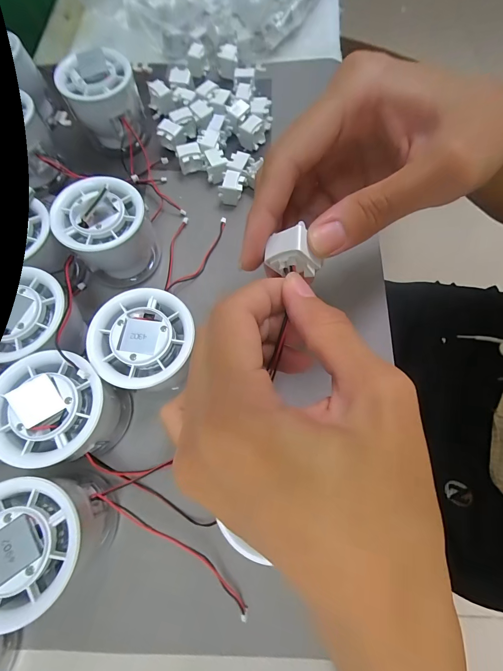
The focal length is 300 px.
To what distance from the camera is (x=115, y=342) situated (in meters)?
0.16

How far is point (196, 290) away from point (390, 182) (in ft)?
0.50

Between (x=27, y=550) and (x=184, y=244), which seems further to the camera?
(x=184, y=244)

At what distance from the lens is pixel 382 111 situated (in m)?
0.12

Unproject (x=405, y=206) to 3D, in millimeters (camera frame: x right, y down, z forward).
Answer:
(62, -52, 121)

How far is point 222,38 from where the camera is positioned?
0.974 feet

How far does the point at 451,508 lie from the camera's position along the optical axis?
314 mm

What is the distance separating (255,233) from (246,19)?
0.32 metres

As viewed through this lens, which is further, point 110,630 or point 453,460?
point 453,460

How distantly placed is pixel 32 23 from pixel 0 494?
3.550 feet

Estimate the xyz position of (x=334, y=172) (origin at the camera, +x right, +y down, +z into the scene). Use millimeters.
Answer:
(43, -85, 158)

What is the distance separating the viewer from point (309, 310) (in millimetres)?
115

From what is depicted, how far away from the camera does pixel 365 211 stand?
0.405 feet

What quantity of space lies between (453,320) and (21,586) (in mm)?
496

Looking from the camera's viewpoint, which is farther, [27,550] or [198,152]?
[198,152]

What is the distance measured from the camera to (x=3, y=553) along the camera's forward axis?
13.2 centimetres

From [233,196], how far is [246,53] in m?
0.19

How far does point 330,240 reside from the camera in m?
0.13

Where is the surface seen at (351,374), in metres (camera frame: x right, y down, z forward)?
(0.032, 0.013, 0.098)

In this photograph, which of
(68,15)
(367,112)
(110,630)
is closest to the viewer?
(367,112)

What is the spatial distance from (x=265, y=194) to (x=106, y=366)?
0.12m

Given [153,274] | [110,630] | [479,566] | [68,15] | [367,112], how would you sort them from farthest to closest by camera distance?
[68,15]
[479,566]
[153,274]
[110,630]
[367,112]

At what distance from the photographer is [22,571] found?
5.11 inches
